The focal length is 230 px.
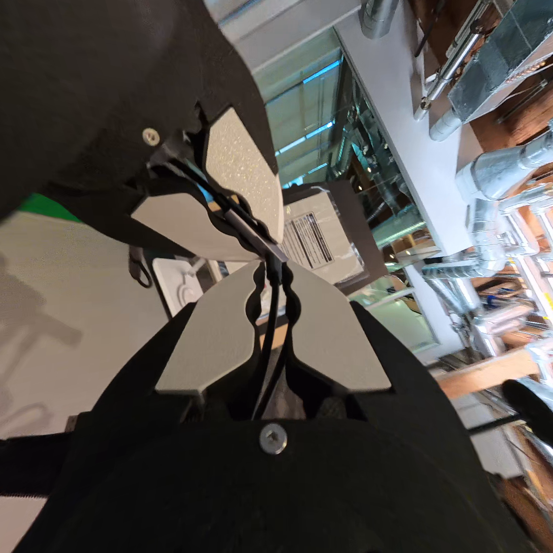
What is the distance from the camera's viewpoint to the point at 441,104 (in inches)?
98.96

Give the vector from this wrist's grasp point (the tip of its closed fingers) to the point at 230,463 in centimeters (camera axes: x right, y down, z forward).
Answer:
(-0.8, 4.4, -9.9)

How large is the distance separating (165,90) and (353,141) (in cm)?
510.7

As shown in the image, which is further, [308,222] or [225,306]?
[308,222]

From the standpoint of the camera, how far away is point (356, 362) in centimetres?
7.1

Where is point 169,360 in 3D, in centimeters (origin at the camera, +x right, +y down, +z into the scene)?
(-3.3, 2.6, 7.2)

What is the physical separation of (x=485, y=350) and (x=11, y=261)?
148.11 inches

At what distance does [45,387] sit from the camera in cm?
25.7

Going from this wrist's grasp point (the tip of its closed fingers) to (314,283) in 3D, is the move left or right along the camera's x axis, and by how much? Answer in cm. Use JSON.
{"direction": "right", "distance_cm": 1.9}

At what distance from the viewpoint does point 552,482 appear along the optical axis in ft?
11.251

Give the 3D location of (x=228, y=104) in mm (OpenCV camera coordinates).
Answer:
(-20, -72, 97)

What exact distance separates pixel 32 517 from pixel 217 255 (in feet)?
1.002

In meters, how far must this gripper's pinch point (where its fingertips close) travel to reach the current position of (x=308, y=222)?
0.410

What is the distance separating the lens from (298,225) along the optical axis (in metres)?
0.528

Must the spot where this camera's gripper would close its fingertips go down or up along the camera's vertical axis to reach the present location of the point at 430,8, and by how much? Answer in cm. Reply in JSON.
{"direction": "up", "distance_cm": 288.9}

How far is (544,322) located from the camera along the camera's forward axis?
2.661m

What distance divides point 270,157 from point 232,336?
0.093 metres

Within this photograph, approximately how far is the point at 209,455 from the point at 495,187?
2967mm

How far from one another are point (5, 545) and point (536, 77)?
11.600 ft

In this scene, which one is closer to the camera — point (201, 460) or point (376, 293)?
point (201, 460)

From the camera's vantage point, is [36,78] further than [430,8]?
No

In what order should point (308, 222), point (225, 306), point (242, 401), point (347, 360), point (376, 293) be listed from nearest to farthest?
point (347, 360), point (225, 306), point (242, 401), point (308, 222), point (376, 293)

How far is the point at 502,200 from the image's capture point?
6.923ft

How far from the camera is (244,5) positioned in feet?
8.141

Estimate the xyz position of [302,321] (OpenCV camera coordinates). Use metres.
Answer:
(0.010, 0.017, 0.086)

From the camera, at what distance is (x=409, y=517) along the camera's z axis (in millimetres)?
40

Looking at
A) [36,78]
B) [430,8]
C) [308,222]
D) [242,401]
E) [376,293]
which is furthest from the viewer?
[376,293]
